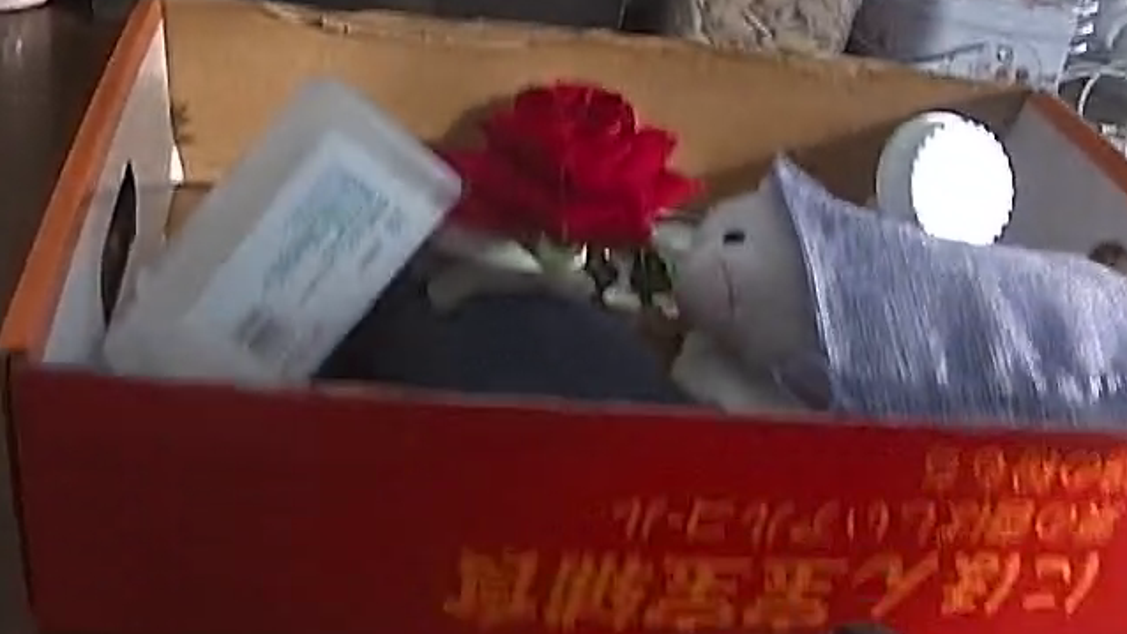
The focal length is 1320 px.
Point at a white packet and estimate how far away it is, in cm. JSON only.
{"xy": [301, 239], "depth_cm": 28.9}
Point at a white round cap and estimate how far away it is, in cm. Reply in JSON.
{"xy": [945, 177], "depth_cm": 34.9}
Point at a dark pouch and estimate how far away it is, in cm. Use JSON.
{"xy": [495, 354], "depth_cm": 30.0}
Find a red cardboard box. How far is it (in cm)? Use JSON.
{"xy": [689, 530], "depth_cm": 25.6}
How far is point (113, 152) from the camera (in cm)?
33.0
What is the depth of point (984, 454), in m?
0.250
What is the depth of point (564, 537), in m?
0.256
